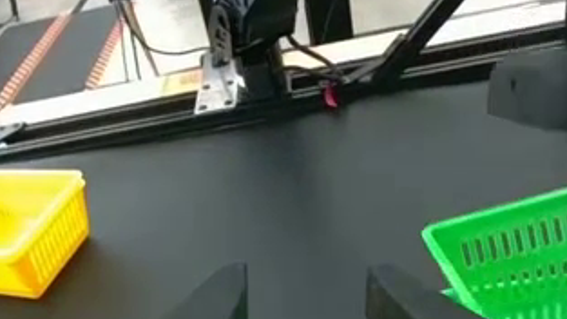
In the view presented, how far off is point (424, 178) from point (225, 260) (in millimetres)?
199

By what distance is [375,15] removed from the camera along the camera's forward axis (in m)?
1.073

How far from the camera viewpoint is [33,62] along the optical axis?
10.258 feet

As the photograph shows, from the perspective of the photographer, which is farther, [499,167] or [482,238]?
[499,167]

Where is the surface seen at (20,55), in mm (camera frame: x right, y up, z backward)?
(-1482, 586, -3252)

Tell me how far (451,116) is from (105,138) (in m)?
0.397

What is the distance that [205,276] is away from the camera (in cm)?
49.0

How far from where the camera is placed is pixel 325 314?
0.439 metres

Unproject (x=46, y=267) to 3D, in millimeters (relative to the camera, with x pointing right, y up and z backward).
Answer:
(-207, -94, -497)

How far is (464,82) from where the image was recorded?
0.670m

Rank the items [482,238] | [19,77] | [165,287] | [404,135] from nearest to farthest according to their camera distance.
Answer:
[482,238], [165,287], [404,135], [19,77]

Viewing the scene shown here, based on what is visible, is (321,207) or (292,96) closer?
(321,207)

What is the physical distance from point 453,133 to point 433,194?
9.8cm

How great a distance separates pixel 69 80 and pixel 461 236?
2760mm

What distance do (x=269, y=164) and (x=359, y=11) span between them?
56.0 cm

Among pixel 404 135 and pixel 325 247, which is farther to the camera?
pixel 404 135

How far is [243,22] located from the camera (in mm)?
615

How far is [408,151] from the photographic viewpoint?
1.936ft

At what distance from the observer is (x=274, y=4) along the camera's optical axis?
0.603 m

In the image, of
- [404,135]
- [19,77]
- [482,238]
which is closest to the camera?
[482,238]

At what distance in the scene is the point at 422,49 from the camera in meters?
0.665

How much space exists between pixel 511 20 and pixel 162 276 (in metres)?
0.504

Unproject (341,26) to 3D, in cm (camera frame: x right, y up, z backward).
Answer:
(10.3, 24.1, -108.2)
